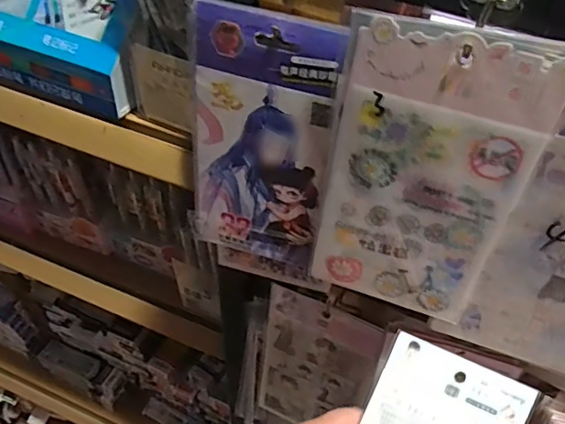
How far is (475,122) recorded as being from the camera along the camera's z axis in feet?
0.815

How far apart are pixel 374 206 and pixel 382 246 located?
0.030 metres

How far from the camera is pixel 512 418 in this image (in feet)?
1.099

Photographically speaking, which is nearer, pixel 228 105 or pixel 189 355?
pixel 228 105

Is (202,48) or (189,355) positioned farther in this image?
(189,355)

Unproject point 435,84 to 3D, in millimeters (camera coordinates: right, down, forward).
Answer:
(72, -60, 244)

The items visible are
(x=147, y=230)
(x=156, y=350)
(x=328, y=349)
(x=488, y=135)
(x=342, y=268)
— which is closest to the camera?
(x=488, y=135)

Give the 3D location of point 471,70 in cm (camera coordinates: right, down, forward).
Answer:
(8.6, -6.4, 23.4)

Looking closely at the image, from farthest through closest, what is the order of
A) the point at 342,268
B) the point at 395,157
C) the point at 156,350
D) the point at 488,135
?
the point at 156,350 → the point at 342,268 → the point at 395,157 → the point at 488,135

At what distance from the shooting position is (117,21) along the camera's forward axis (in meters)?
0.384

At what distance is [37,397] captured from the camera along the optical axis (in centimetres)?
115.9

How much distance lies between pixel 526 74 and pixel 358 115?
0.264 feet

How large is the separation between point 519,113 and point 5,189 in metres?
0.593

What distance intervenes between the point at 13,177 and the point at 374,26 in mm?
503

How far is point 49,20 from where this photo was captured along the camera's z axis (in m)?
0.400

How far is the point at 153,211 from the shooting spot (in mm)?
547

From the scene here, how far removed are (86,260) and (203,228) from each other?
337 millimetres

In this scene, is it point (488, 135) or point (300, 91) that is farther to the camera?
point (300, 91)

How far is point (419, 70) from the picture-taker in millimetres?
242

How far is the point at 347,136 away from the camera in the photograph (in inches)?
10.94

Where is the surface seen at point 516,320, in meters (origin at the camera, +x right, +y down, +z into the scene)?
(0.145, 0.068, 0.313)

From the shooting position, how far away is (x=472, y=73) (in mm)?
234

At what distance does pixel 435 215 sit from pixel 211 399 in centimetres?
69.3
